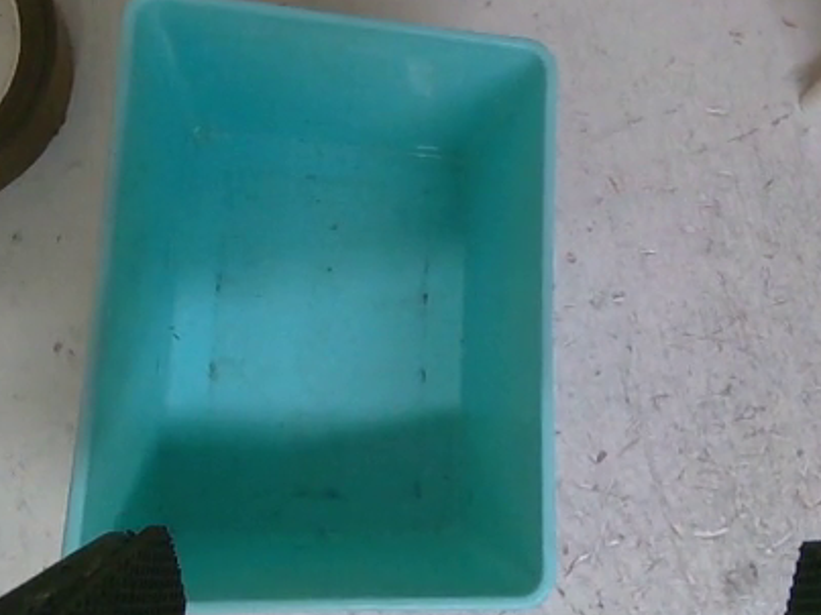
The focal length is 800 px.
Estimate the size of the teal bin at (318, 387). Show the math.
Real span ~ 14.3 cm
Edge pixels: (303, 608), (372, 21)
Apparent span = sqrt((372 - 303)**2 + (608 - 21)**2) = 591 px
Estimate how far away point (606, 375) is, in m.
0.280
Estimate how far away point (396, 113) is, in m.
0.246
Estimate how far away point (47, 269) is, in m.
0.239
